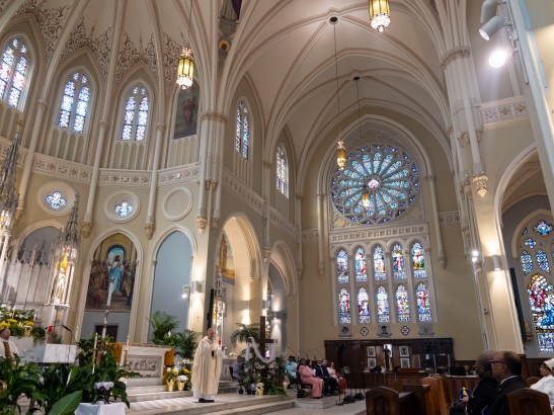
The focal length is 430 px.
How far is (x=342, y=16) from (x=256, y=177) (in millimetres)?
7686

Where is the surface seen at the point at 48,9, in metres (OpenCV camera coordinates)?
(-8.18, -7.07, 15.18)

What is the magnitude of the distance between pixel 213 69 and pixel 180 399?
11503 mm

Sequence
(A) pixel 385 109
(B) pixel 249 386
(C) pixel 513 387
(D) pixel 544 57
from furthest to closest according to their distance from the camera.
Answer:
(A) pixel 385 109
(B) pixel 249 386
(D) pixel 544 57
(C) pixel 513 387

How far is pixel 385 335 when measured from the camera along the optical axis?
20.2 metres

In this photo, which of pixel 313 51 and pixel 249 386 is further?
pixel 313 51

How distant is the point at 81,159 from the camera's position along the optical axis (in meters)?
15.8

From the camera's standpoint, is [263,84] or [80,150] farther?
[263,84]

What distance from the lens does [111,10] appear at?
16.5 metres

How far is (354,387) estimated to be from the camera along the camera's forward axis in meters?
19.6

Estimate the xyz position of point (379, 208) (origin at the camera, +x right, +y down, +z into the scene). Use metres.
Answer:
(5.49, 0.03, 22.88)

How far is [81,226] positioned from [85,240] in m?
0.52

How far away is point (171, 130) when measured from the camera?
17110mm

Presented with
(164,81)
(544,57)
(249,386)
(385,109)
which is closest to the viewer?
(544,57)

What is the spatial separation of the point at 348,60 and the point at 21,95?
46.2ft

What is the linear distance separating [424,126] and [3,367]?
21.9m

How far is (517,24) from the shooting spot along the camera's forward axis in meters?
4.62

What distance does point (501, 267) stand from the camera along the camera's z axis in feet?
34.6

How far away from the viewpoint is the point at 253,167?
62.5 ft

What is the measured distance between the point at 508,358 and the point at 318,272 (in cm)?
1864

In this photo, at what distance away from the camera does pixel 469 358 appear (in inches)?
734

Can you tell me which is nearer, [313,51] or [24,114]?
[24,114]

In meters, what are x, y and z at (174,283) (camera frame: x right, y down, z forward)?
(-3.55, 2.65, 14.75)
